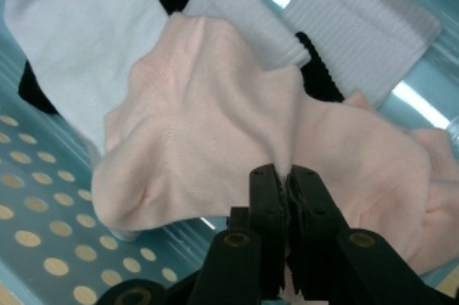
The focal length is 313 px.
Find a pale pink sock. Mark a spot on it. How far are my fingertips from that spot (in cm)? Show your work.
Where the fingertips would meet: pixel (277, 189), depth ≈ 11.2 cm
Pale pink sock: pixel (201, 129), depth ≈ 11.3 cm
Forward = object depth − fingertip depth = 11.3 − 11.2 = 0.1 cm
Right of the fingertips ≈ -2.8 cm
Down from the fingertips ≈ -2.2 cm
Distance = √(forward² + right² + down²) = √(0.1² + (-2.8)² + (-2.2)²) = 3.6 cm
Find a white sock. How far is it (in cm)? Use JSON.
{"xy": [64, 43], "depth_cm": 17.0}
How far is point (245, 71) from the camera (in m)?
0.114
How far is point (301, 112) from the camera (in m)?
0.117
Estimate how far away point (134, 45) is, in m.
0.153
